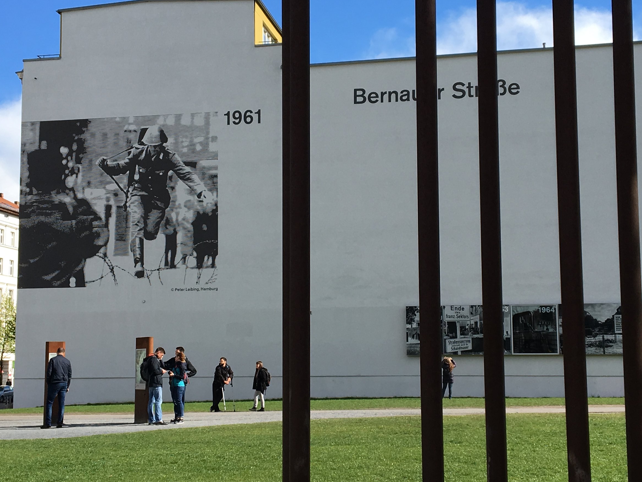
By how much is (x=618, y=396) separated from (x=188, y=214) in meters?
18.2

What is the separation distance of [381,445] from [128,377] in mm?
22088

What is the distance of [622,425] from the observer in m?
14.1

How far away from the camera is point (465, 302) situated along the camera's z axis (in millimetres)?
30499

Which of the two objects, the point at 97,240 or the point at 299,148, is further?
the point at 97,240

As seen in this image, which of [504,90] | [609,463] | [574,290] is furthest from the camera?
[504,90]

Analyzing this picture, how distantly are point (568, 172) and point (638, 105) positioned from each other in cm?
2920

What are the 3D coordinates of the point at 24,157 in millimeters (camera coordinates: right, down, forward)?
(-12900, -3608, 34355)

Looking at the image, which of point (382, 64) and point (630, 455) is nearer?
point (630, 455)

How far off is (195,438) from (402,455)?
4377mm

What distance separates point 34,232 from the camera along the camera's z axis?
33.7m

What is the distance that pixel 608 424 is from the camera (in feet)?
47.7

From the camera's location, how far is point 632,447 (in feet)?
13.7

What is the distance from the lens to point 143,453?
11744mm

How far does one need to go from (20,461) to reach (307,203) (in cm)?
900

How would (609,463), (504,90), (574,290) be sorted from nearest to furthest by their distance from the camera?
(574,290) < (609,463) < (504,90)

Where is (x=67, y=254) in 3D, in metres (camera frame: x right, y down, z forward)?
(-10.70, 0.55, 33.35)

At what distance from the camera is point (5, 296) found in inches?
2878

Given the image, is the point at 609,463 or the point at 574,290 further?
the point at 609,463

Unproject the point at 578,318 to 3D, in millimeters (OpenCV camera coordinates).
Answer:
(1284, 384, 3917)

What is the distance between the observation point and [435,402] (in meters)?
4.14

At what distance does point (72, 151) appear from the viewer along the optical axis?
33.9m

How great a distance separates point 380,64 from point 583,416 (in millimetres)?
29585
